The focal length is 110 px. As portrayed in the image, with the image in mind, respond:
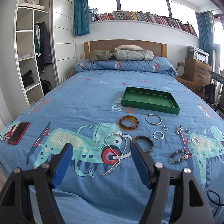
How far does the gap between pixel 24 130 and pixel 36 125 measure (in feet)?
0.240

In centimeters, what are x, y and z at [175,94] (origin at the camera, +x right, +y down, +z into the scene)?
(49.5, -13.9, 70.6)

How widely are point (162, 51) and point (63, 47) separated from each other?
5.776 feet

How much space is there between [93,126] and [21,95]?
989mm

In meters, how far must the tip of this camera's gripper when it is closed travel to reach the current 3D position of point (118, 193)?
0.181

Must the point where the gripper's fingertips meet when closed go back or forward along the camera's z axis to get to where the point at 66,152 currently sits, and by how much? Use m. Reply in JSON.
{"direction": "back", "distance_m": 0.038}

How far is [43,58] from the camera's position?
109.0cm

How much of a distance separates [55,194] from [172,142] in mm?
405

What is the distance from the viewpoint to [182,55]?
5.165 feet

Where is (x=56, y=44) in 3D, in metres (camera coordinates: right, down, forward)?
(-0.808, -1.047, 1.209)

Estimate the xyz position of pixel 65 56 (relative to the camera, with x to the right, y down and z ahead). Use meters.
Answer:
(-0.775, -0.980, 1.523)

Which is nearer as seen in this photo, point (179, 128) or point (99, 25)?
point (179, 128)

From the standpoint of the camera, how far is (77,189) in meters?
0.211

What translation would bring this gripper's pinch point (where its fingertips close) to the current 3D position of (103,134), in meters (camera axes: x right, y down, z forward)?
(-0.016, 0.038, 0.242)

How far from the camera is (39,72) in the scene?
1.122 metres

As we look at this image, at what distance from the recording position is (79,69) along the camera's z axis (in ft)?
4.695

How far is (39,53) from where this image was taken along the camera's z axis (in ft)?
3.335

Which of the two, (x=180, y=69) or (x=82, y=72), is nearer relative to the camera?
(x=82, y=72)

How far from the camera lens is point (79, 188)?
0.213 meters

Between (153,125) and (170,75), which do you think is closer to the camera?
(153,125)

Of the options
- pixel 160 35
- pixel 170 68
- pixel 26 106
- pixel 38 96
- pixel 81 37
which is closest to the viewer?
pixel 26 106

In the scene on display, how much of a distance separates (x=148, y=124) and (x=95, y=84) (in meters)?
0.589

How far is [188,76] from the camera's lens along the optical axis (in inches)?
62.42

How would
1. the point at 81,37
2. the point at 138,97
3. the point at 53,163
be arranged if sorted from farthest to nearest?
the point at 81,37 → the point at 138,97 → the point at 53,163

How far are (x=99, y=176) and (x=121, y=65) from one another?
1428mm

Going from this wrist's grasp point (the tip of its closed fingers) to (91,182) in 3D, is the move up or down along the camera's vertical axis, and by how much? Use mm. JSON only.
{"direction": "down", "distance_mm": 144}

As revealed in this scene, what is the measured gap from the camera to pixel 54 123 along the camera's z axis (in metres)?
0.427
